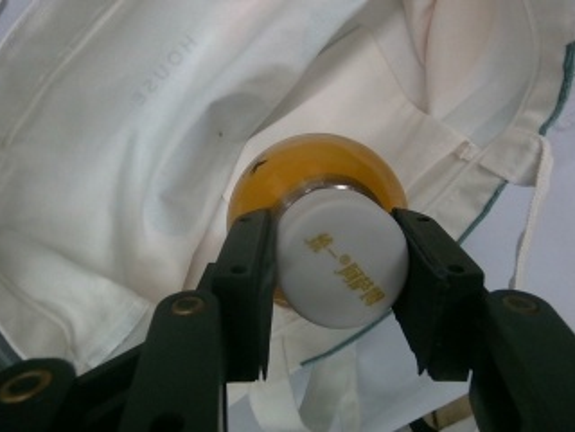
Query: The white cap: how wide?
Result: Maybe 0.030 m.
